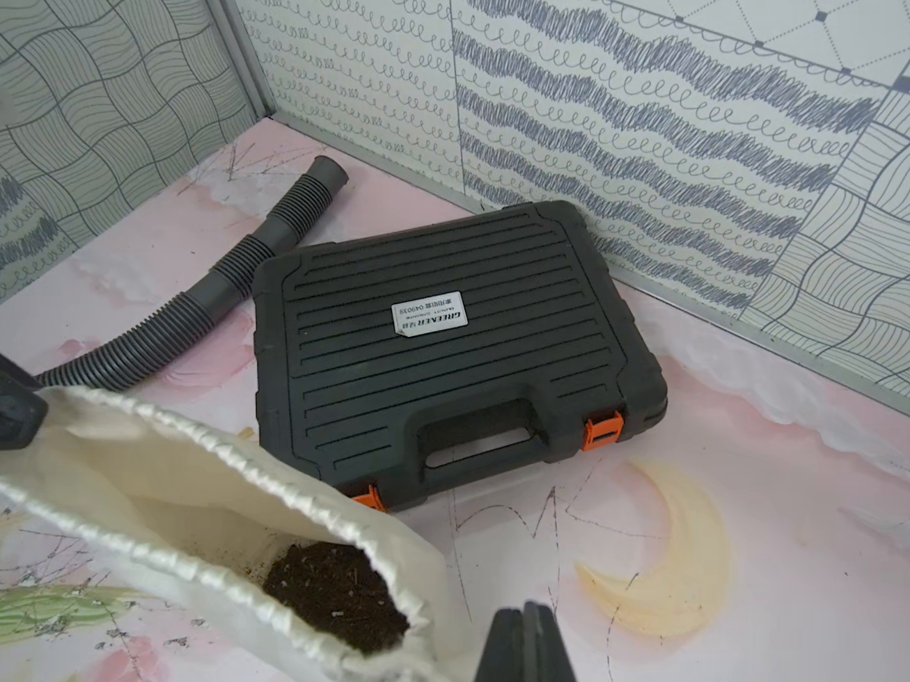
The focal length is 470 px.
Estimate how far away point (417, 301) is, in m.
0.472
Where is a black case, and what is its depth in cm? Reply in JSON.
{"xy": [368, 399], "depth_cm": 41.7}
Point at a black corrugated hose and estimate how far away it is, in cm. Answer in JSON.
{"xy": [136, 355], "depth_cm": 47.8}
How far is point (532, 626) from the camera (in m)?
0.086
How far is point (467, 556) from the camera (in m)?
0.427
